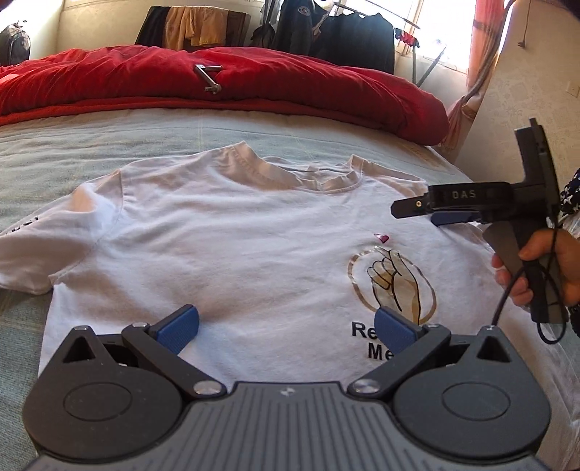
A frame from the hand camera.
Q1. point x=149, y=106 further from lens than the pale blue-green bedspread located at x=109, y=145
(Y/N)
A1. Y

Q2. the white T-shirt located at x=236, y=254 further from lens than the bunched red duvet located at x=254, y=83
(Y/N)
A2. N

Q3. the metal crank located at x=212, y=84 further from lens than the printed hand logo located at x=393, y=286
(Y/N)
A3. Y

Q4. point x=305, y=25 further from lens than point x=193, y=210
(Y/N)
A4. Y

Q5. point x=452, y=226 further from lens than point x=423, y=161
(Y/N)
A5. N

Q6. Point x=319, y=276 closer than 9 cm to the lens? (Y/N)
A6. N

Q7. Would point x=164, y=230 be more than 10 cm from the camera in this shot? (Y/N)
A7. Y

